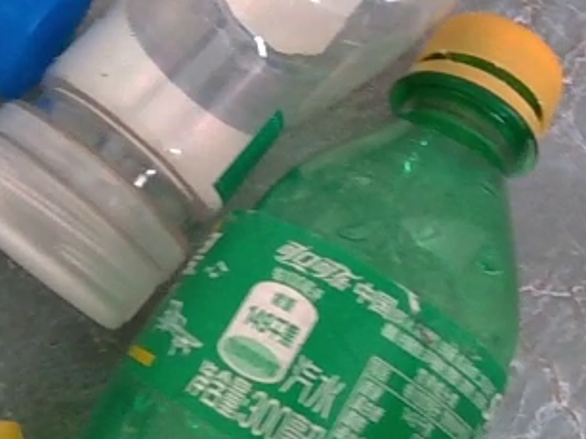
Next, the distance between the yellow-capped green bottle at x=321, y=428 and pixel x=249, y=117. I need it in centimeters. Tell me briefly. ~5.6 centimetres
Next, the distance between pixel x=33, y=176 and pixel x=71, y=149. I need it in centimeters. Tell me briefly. ~0.7 centimetres
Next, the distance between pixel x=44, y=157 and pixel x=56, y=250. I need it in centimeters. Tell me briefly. ~1.5 centimetres
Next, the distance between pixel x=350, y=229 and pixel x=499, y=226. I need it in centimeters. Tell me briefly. ~3.2 centimetres
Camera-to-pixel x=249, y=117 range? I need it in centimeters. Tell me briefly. Maybe 13.2 centimetres.
